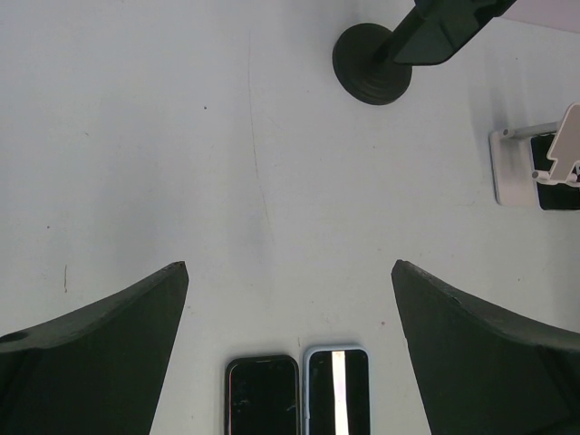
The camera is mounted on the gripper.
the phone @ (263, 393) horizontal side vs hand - left
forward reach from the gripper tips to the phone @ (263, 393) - 0.010 m
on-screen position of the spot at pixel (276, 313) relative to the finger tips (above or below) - below
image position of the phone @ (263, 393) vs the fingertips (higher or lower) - lower
